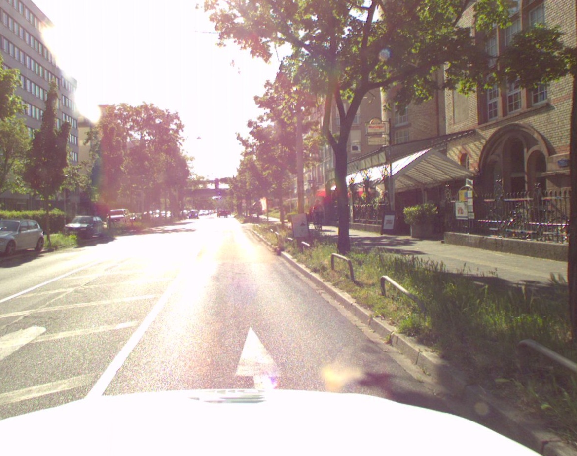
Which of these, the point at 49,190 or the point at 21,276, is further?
the point at 49,190

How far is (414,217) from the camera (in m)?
18.4

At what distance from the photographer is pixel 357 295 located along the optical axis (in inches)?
312

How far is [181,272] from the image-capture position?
1186 cm

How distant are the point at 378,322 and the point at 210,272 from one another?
6.44 meters

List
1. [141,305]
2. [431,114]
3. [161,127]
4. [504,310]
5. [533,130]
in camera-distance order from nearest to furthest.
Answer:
1. [504,310]
2. [141,305]
3. [533,130]
4. [431,114]
5. [161,127]

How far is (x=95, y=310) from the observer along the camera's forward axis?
716cm

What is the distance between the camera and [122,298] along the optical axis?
815cm

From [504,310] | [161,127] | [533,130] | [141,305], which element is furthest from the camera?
[161,127]

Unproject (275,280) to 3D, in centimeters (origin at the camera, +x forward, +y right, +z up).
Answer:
(1110, -38, -117)

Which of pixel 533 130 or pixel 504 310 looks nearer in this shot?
pixel 504 310

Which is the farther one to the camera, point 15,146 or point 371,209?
point 15,146

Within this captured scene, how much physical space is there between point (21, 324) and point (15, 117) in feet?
39.3

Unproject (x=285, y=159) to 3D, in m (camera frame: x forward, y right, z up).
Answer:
(23.27, -0.29, 3.28)

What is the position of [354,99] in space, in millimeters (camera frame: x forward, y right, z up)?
(12220, 1566, 3172)

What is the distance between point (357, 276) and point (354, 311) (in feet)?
6.31

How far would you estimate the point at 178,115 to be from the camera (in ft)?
172

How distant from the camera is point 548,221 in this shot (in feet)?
46.8

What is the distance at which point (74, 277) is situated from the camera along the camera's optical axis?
1084cm

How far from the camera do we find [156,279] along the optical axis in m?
10.6

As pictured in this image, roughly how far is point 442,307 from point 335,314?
1.98 metres

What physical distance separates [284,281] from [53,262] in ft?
29.0

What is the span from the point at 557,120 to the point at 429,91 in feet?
18.6
